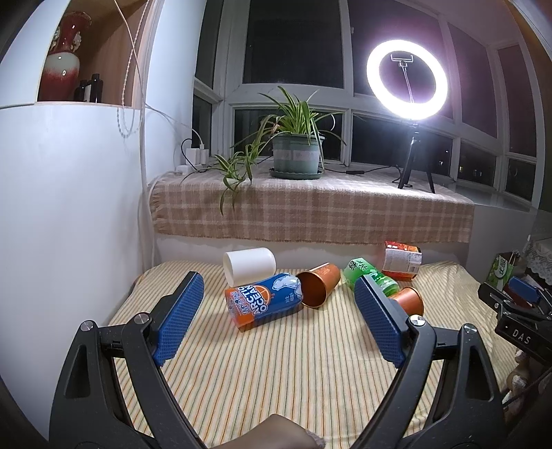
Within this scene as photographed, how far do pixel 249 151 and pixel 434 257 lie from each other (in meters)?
0.590

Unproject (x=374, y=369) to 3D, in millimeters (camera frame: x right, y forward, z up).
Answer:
(139, 223, -214)

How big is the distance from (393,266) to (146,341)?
18.42 inches

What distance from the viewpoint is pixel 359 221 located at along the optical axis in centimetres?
46.6

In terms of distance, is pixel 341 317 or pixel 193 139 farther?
pixel 193 139

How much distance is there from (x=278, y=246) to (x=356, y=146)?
921mm

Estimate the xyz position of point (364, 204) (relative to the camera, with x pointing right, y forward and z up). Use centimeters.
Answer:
(19.9, 45.5, 3.1)

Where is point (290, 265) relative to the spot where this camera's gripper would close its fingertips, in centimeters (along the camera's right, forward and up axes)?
(3.3, 38.1, -7.8)

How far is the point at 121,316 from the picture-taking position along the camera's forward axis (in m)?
0.287

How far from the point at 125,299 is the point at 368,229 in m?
0.600

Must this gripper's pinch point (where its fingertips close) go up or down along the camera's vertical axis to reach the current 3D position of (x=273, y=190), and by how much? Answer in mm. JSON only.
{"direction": "up", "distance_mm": 95}

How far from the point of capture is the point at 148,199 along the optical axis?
0.451 m

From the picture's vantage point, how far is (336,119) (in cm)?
109.3

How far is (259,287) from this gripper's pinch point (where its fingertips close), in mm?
211

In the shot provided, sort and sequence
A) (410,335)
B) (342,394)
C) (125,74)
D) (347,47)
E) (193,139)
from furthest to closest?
(347,47), (193,139), (125,74), (342,394), (410,335)

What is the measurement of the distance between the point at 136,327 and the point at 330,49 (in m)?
1.404

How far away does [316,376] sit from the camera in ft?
0.733

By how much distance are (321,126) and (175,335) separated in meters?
1.233

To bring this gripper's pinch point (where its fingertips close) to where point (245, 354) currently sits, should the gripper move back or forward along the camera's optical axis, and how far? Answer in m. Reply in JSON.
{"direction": "forward", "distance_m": 0.128}

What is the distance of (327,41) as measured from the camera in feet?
2.986

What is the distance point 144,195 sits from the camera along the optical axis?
0.460m

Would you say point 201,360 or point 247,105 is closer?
point 201,360

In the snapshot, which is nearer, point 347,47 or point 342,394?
point 342,394

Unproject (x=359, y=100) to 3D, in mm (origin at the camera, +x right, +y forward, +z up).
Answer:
(472, 1019, 677)

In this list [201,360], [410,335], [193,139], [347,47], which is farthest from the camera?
[347,47]

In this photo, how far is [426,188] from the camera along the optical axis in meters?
0.545

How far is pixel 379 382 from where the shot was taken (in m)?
0.199
